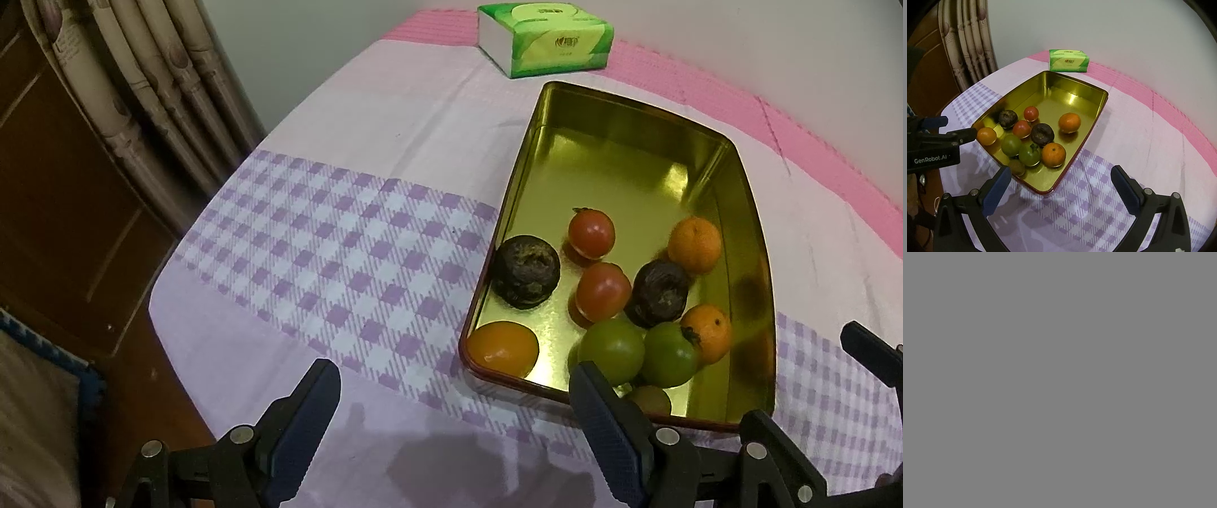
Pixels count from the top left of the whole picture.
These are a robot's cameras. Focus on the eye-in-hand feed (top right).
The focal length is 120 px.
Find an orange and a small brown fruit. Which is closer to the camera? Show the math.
Orange: at (1069, 123), depth ≈ 20.0 cm
Small brown fruit: at (1016, 167), depth ≈ 16.2 cm
Comparison: 16.2 < 20.0
Closer: small brown fruit
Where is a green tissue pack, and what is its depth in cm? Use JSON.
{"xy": [1069, 59], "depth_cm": 33.8}
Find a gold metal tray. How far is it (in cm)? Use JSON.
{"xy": [1062, 96], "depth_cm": 28.7}
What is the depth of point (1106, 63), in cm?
42.0
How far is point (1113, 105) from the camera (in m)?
0.285
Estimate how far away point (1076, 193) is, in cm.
16.3
